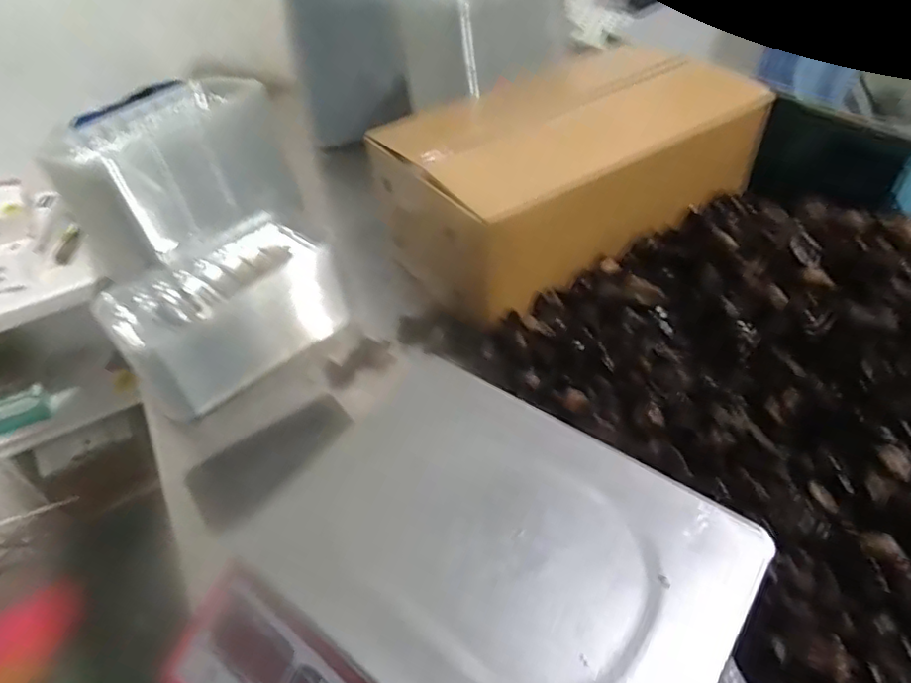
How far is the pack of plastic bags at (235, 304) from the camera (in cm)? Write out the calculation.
Endpoints: (130, 368), (324, 245)
Real size ~ 26.1 cm
Size in pixels = sqrt((324 - 130)**2 + (368 - 245)**2) = 230 px
Focal length ~ 580 px
Distance from the camera = focal length * real size / size in pixels = 580 * 26.1 / 230 = 65.8 cm
